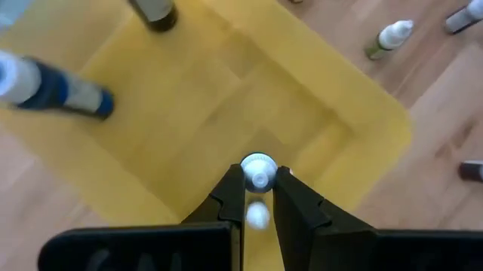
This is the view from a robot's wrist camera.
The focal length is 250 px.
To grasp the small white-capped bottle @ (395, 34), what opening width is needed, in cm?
Just about 1.8 cm.

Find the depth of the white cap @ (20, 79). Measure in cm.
14.4 cm.

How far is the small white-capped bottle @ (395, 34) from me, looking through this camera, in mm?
That's 189 mm.

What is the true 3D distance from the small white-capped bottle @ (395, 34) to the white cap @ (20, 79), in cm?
My estimate is 25.9 cm.

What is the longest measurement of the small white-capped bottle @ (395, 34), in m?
About 0.045 m.

